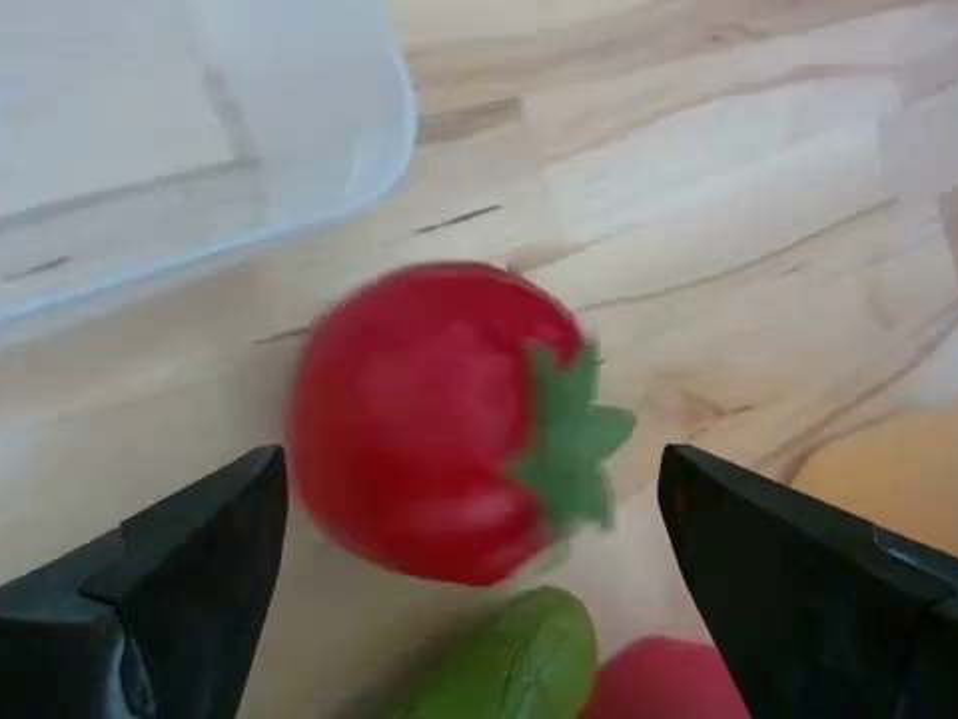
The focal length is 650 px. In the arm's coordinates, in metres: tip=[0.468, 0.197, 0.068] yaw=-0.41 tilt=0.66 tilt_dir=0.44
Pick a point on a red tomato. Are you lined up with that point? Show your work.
Red tomato: at (440, 418)
Where the gripper would land if lowered straight down: (460, 478)
Gap right in the picture ≈ -0.003 m
Gap up in the picture ≈ 0.011 m
Picture right, in the arm's axes = (cos(yaw), sin(yaw)) = (cos(-0.41), sin(-0.41)) = (0.917, -0.399)
Picture up, in the arm's axes = (-sin(yaw), cos(yaw)) = (0.399, 0.917)
Move = gap right · picture right + gap up · picture up = -0.003 · (0.917, -0.399) + 0.011 · (0.399, 0.917) = (0.002, 0.011) m
Goal = tip + move = (0.468, 0.197) + (0.002, 0.011) = (0.470, 0.208) m
Length of the move = √(0.002² + 0.011²) = 0.011 m
Lined up (within 0.02 m)? 0.011 < 0.02, so yes
